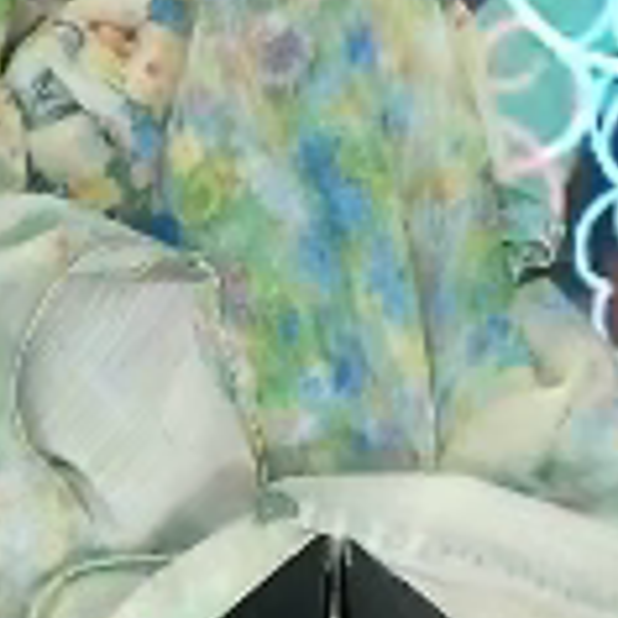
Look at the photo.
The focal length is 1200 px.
Prompt: Estimate depth: pixel (395, 421). Reply in plain English.
Response: Roughly 0.369 meters.

Prompt: what is distance between pixel (227, 311) and pixel (212, 531)
Reply in plain English.
Response: Close to 0.077 meters.

Prompt: Check: pixel (306, 494) nearer than 0.65 meters to camera? Reply YES or NO.
Response: YES

Prompt: How far back from the lens is pixel (91, 175)? Reply in plain English.
Response: 0.408 meters, roughly.

